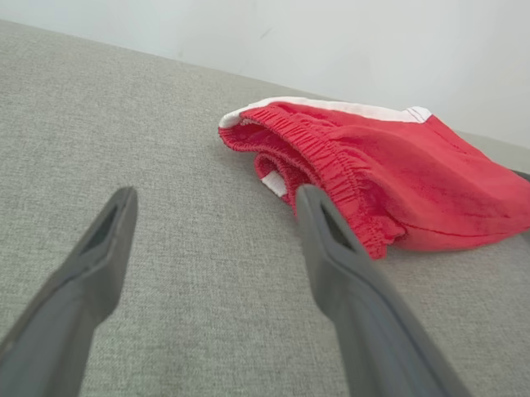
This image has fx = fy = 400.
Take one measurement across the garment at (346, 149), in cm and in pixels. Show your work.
Actual size ≈ 17.8 cm
Endpoints: (267, 99), (492, 242)
Size in the image = √((492 - 267)² + (242 - 99)²) = 267 px
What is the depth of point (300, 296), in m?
0.194
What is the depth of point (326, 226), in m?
0.089
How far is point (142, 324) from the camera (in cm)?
16.3
